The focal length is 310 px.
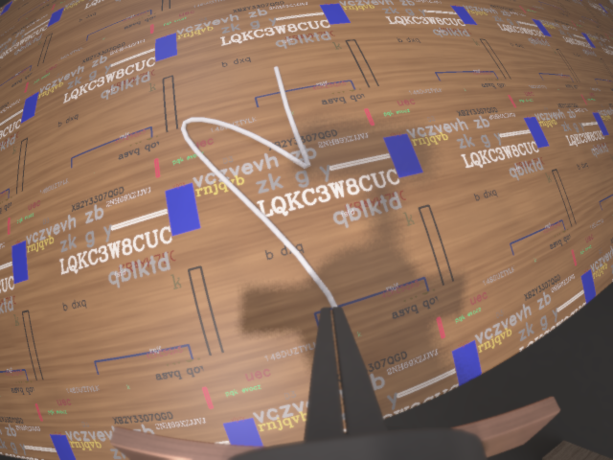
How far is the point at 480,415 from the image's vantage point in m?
0.812

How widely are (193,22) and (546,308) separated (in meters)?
0.392

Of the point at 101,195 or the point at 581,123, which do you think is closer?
the point at 101,195

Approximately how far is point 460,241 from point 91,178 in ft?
0.892

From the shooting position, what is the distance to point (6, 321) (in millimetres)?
160

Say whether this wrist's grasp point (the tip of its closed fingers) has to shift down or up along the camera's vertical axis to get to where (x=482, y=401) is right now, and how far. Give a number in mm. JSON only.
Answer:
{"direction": "down", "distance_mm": 552}

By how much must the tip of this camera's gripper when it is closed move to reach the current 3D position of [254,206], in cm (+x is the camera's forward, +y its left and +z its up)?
(7.3, 4.2, 4.6)

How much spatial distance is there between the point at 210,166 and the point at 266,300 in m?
0.094

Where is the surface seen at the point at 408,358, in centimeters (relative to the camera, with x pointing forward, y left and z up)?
(17.9, -6.5, -8.2)

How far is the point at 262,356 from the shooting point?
0.174 m

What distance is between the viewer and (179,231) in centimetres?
18.7

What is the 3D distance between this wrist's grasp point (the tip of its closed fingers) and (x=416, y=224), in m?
0.109

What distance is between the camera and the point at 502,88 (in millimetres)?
234

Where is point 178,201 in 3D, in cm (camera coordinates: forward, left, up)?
(19.1, 8.4, 1.9)

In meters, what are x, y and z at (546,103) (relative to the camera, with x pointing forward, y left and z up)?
(0.237, -0.252, 0.132)

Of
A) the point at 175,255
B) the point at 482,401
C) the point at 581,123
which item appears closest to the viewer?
the point at 175,255

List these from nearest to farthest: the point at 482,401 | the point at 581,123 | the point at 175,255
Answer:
the point at 175,255, the point at 581,123, the point at 482,401

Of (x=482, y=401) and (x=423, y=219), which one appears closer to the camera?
(x=423, y=219)

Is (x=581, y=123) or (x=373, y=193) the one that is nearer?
(x=373, y=193)

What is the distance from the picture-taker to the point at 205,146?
0.200 metres

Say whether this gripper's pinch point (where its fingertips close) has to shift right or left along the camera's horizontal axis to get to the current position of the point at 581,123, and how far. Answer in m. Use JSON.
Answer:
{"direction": "right", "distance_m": 0.306}

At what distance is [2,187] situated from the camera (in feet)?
0.600

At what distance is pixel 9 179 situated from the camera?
0.185 m

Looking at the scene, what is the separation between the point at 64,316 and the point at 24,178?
0.424 ft

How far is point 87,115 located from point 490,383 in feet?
3.962

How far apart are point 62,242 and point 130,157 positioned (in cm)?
8.3

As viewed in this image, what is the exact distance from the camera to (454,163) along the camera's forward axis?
21.0 centimetres
